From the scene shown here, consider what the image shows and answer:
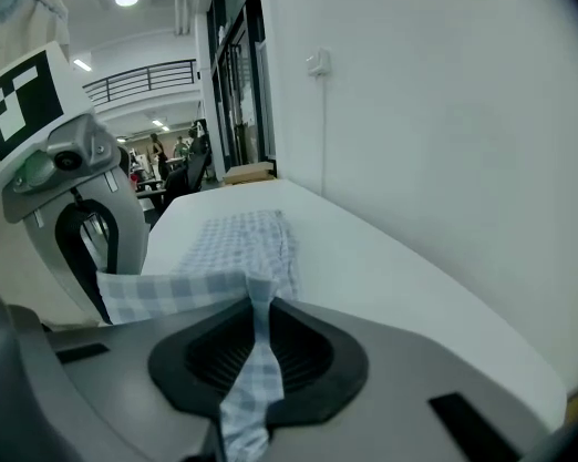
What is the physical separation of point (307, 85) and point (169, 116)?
4891mm

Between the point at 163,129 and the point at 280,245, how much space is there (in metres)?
5.338

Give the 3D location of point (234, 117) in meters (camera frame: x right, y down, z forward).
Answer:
(-0.814, -1.764, 2.175)

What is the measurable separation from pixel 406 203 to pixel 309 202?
304mm

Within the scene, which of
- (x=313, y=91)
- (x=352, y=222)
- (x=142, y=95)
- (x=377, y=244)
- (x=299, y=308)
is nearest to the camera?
(x=299, y=308)

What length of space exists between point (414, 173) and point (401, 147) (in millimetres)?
72

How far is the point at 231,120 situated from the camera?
2.347 m

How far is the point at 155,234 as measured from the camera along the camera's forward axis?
0.403m

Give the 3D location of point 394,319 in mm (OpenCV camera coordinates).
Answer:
(149, 123, 205)

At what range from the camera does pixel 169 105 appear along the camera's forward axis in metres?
2.984

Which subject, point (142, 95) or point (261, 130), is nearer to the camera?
point (261, 130)

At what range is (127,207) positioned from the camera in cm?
8.5

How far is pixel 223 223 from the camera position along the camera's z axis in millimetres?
454

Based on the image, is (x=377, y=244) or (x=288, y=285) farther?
(x=377, y=244)

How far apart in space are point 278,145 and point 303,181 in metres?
0.272

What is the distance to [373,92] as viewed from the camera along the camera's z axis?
1.168 ft

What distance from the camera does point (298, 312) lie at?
0.295ft

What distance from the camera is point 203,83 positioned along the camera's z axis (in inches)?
103.46

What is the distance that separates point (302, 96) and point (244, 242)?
64.7 centimetres

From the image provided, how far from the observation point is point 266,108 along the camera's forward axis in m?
1.480

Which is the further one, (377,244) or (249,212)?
(249,212)

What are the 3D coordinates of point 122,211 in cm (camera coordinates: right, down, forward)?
(-11.5, -1.2, 8.2)

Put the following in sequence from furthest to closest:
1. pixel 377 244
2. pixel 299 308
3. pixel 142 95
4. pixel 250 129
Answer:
pixel 142 95, pixel 250 129, pixel 377 244, pixel 299 308
